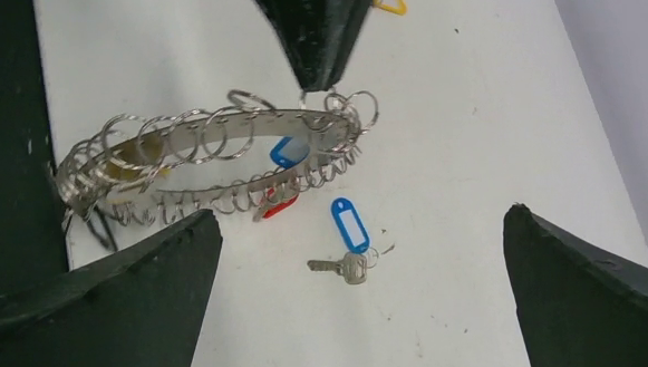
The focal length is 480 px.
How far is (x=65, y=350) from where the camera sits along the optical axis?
0.252 ft

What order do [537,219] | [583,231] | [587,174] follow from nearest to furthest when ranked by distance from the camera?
[537,219], [583,231], [587,174]

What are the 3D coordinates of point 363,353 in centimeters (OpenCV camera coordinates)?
(3.1, 12.9, 37.1)

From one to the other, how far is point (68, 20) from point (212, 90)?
0.103 m

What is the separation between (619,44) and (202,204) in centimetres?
63.5

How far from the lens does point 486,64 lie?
0.565 m

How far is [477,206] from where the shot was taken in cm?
48.3

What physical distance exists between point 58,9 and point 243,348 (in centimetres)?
25.7

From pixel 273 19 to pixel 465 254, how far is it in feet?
1.120

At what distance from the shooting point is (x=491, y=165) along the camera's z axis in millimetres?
513

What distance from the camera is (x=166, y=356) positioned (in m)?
0.114

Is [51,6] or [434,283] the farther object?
[434,283]

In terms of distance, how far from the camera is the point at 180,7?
375 millimetres

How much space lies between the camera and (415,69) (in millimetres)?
495

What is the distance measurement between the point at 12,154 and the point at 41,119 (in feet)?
0.087

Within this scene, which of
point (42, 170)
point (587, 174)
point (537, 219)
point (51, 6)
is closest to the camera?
point (537, 219)

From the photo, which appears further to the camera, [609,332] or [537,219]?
[537,219]

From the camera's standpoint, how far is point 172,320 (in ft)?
0.380

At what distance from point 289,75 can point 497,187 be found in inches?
10.14

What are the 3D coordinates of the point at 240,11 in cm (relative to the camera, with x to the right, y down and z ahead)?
(-6.9, -14.4, 40.2)

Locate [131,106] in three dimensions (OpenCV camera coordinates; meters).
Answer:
(-0.130, -0.053, 0.335)

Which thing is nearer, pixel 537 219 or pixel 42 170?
pixel 537 219

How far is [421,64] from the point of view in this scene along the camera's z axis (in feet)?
1.652
